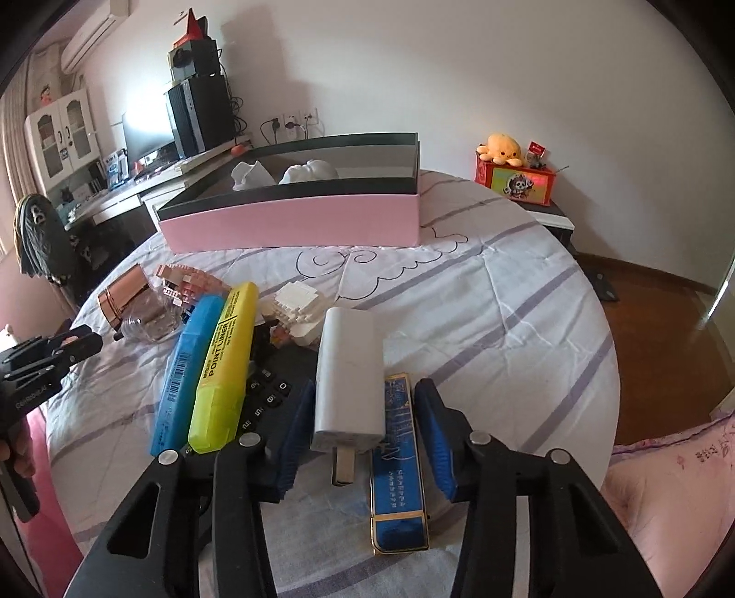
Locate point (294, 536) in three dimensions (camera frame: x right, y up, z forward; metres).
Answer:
(-0.027, -0.088, 0.085)

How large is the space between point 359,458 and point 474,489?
60 mm

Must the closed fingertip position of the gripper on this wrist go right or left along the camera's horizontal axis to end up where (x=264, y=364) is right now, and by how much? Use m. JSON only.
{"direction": "left", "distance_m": 0.053}

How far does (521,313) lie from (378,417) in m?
0.120

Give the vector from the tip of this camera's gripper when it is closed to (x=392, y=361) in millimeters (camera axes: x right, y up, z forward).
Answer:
(15, 12, 16)

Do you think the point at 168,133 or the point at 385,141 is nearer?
the point at 385,141

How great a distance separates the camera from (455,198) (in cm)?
28.5

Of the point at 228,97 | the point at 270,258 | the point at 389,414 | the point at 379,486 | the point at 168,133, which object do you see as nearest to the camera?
the point at 379,486

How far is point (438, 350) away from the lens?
14.7 centimetres

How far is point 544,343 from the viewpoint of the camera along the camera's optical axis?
140 mm

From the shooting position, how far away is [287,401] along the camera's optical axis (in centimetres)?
9.3

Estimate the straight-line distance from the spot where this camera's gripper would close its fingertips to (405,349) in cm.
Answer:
3.5

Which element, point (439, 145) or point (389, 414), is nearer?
point (389, 414)

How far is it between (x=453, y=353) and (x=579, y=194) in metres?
1.531

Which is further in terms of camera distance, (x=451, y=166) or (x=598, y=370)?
(x=451, y=166)

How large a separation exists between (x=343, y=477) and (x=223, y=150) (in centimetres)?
133.5

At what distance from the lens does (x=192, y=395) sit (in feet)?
0.405

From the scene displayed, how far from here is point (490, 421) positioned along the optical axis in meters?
0.114

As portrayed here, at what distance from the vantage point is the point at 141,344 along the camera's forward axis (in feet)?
0.568

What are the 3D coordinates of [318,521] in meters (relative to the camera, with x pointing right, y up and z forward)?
(-0.018, -0.082, 0.091)

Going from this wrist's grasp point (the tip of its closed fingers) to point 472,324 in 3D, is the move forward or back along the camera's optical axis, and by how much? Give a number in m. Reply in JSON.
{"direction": "forward", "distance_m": 0.029}

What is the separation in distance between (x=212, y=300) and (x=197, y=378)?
0.050 m

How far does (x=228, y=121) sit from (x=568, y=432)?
1.515 m

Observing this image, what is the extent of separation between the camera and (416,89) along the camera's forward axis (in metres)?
0.910

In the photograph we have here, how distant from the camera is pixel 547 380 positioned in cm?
12.3

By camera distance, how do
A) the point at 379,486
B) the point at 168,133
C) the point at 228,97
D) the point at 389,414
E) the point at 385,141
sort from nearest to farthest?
the point at 379,486
the point at 389,414
the point at 385,141
the point at 228,97
the point at 168,133

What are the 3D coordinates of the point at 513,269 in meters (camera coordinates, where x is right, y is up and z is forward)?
(0.114, 0.034, 0.190)
